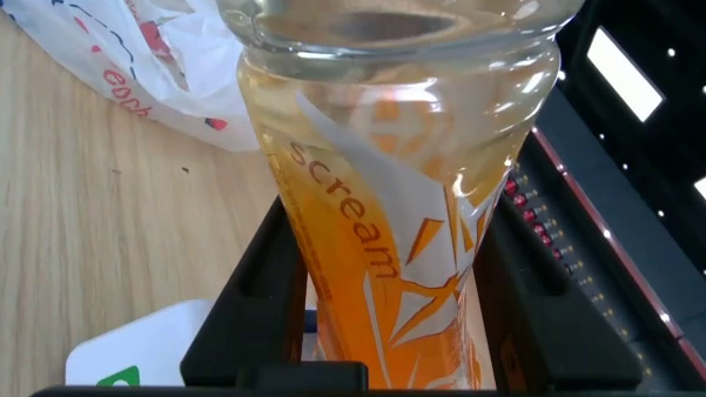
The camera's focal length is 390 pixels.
Which one is closer up, the point at <140, 290> or the point at <172, 219>?
The point at <140, 290>.
Which one is closer up, the point at <62, 215> or the point at <194, 276>?
The point at <62, 215>.
Which one is closer up, the point at <88, 249> or the point at <9, 318>?
The point at <9, 318>.
Let me know the depth of the point at <289, 289>.
About 8.3 centimeters.
